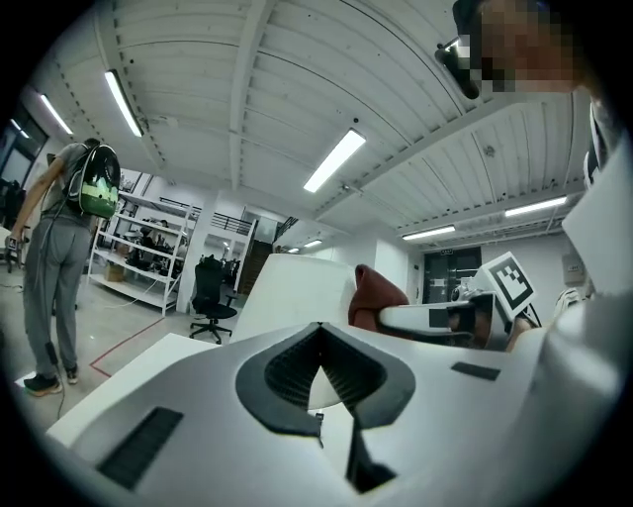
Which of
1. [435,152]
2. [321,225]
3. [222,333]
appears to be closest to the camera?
[435,152]

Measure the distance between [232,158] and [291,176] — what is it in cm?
106.3

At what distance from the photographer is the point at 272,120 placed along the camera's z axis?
1.495 m

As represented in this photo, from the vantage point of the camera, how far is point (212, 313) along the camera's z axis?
1657 mm

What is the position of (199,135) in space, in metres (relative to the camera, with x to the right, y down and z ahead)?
(-1.894, -1.867, 1.649)

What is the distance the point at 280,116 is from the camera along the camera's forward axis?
143.3cm

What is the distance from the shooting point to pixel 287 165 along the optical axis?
2319 millimetres

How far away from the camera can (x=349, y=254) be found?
4066mm

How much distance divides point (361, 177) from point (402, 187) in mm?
736

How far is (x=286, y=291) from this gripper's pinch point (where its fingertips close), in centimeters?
7.6

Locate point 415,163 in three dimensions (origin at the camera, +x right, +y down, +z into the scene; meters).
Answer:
(1.400, -1.246, 1.722)

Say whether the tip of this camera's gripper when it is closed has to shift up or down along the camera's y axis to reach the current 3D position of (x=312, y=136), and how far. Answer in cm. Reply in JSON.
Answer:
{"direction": "up", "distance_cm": 157.8}

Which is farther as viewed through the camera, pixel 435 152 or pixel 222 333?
pixel 222 333

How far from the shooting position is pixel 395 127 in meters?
1.308

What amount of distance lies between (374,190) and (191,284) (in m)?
3.841

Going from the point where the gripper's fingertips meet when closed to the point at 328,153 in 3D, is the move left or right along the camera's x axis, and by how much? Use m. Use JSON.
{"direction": "right", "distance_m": 0.119}

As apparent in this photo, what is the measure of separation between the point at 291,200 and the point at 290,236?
228.5 centimetres

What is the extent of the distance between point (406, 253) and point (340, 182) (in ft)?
9.344

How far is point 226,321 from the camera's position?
8.063 ft

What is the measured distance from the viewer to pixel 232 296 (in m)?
2.136

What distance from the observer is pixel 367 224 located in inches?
147.83

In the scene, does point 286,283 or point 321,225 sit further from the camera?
point 321,225

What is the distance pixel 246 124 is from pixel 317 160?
3.812ft

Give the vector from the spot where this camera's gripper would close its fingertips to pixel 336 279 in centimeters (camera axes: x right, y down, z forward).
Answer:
(1.6, -1.8, 7.4)

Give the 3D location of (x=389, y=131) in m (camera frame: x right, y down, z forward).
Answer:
(0.846, -1.419, 1.382)

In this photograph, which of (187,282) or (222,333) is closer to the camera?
(222,333)

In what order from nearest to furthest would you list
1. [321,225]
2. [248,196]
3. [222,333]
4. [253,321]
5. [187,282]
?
1. [253,321]
2. [222,333]
3. [187,282]
4. [248,196]
5. [321,225]
